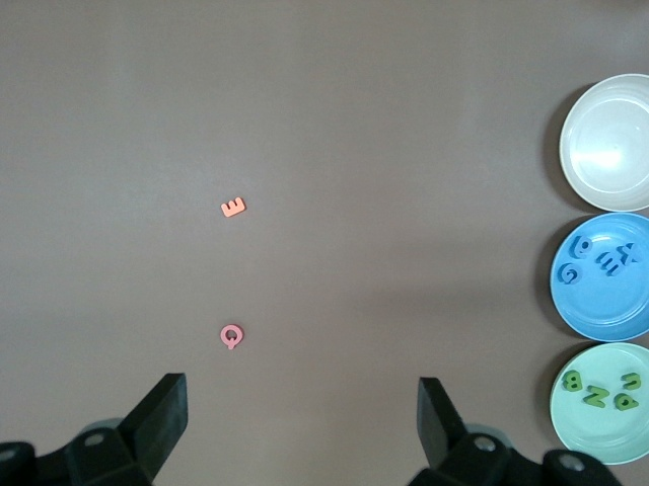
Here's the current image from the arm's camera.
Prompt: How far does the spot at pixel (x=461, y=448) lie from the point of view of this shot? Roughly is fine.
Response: 0.10 meters or so.

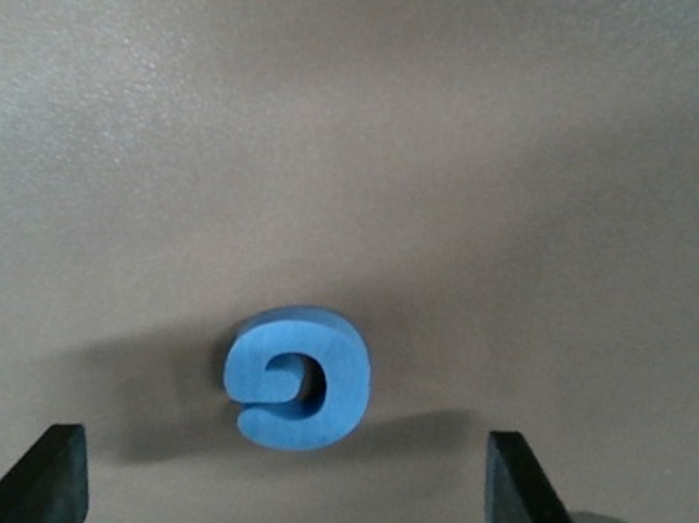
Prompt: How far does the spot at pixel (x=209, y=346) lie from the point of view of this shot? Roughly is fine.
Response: 0.16 meters or so.

